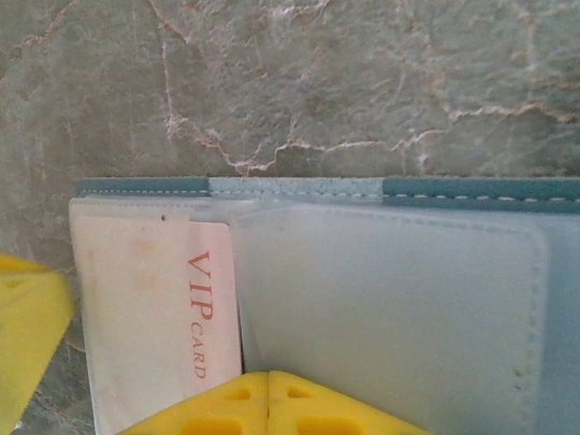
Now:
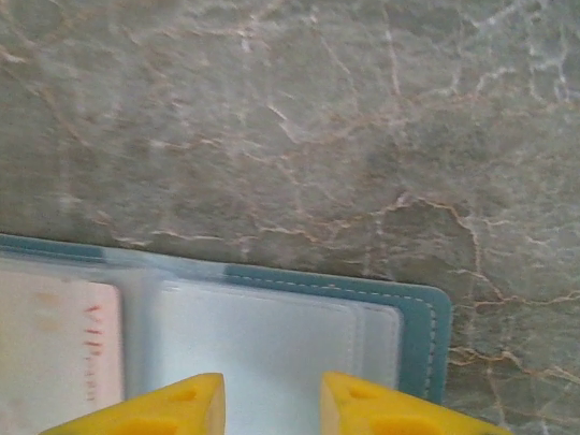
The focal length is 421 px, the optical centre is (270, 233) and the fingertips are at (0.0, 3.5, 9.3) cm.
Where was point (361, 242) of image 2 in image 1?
out of view
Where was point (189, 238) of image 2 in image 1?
[330, 149]
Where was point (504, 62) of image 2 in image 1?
out of view
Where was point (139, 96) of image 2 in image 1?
out of view
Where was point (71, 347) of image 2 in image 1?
[175, 308]
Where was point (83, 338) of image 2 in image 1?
[188, 296]
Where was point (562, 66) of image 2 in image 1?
out of view
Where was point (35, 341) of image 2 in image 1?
[136, 300]
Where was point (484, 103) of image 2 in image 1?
out of view
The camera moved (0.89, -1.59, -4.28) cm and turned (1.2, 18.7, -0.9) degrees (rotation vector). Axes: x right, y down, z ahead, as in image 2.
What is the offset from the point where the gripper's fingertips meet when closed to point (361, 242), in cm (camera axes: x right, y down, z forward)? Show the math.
Match in image 1: out of view, so can't triangulate
Estimated depth ≈ 10.7 cm
Right of the camera = (x - centre x) · depth / focal length = (361 - 270) · 10.7 / 421 = 2.3 cm
Down from the camera = (y - centre y) · depth / focal length = (242 - 233) · 10.7 / 421 = 0.2 cm
Offset = (right, down, depth) - fingertips = (2.3, 0.2, 10.7) - (0.0, 3.5, 9.3) = (2.3, -3.3, 1.4) cm
Would closing now pinch that exact spot? no
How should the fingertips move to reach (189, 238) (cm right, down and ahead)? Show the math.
Match in image 1: (330, 149)
Lens distortion: small
Corrected for the turn = (330, 149) rotated by (-1.2, -18.7, 0.9) degrees = (193, 158)
Parallax in y = 158 - 238 = -80 px
Pixels from centre = 158 - 233 = -75 px
Depth = (focal length · move down - pixels from centre · move ahead) / parallax = (421 · (-1.59) - (-75) · (-4.28)) / (-80) = (-669.39 - 321) / (-80) = -990.39 / (-80) = 12.4 cm
Right of the camera = (x - centre x) · depth / focal length = (189 - 270) · 12.4 / 421 = -2.4 cm
Down from the camera = (y - centre y) · depth / focal length = (238 - 233) · 12.4 / 421 = 0.1 cm
Offset = (right, down, depth) - fingertips = (-2.4, 0.1, 12.4) - (0.0, 3.5, 9.3) = (-2.4, -3.4, 3.1) cm
Would closing now pinch that exact spot? no
